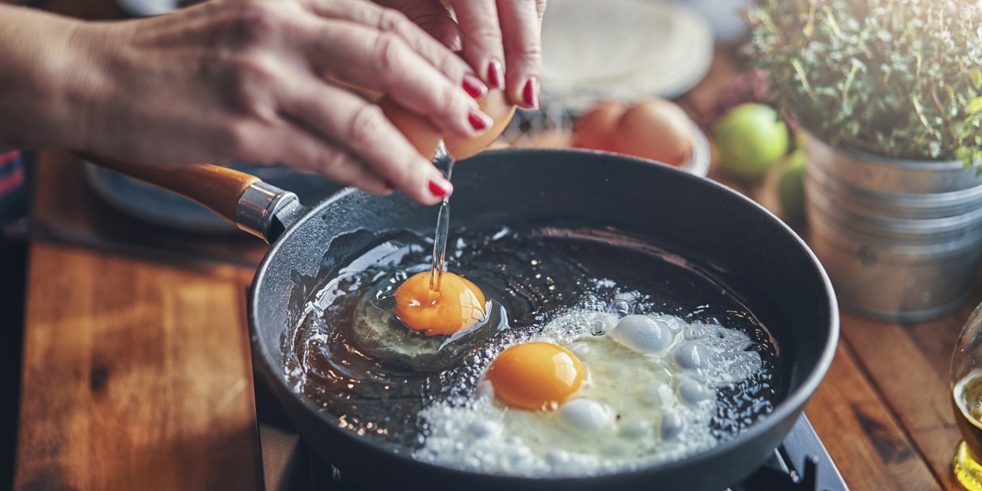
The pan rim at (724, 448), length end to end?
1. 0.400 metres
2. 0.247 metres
2
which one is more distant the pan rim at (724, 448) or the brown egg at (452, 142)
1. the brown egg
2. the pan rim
1
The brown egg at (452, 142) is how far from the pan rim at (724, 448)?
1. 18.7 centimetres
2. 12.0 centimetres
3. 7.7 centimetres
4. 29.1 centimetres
1
